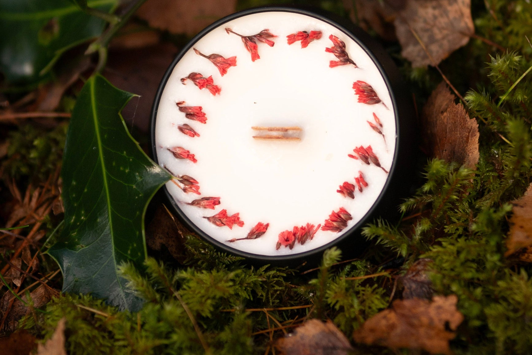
Question: Check the length of the green holly leaf at (103, 197). In mm, please.
Answer: 63 mm.

Question: How wide does the hand have to open to take the black candle tin in mm?
Answer: 73 mm.

Question: Edge to edge, how wide is the candle tin rim in mm?
Answer: 74 mm.

Question: What distance separates the candle tin rim at (390, 85) from the black candle tin at (399, 158) in mm?
Answer: 20 mm.

Question: Edge to edge, how wide is the scented candle in mm?
Answer: 72 mm.

Question: What depth would a depth sensor at the camera report for the candle tin rim in mm?
Answer: 212 mm.

